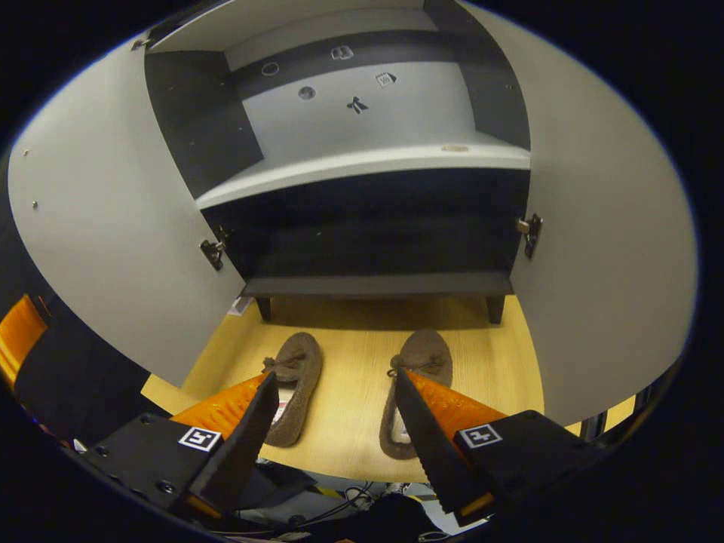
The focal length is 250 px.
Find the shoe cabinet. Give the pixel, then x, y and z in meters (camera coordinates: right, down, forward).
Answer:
[372,283], at (0.016, 0.021, 0.374)

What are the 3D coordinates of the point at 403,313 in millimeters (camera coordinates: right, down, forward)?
(84, 93, 466)

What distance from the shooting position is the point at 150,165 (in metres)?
0.188

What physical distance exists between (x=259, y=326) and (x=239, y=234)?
235mm

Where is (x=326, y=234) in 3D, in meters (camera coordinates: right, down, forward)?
(-0.076, -0.092, 0.523)

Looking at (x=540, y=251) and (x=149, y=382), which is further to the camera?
(x=149, y=382)

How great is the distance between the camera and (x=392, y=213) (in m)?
0.533

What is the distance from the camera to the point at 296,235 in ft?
1.791

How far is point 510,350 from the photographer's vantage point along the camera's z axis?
0.349m

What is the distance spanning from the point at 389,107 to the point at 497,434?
55.4cm

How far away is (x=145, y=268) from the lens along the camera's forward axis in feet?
0.655

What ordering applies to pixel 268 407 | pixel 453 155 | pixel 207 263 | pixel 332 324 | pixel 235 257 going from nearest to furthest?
pixel 268 407 → pixel 453 155 → pixel 207 263 → pixel 235 257 → pixel 332 324

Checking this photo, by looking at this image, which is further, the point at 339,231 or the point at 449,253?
the point at 339,231

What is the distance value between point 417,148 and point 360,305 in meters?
0.359

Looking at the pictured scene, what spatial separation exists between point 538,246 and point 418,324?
28.0 centimetres

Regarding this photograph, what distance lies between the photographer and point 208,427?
0.214ft

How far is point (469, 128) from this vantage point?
390 millimetres

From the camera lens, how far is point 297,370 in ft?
1.037
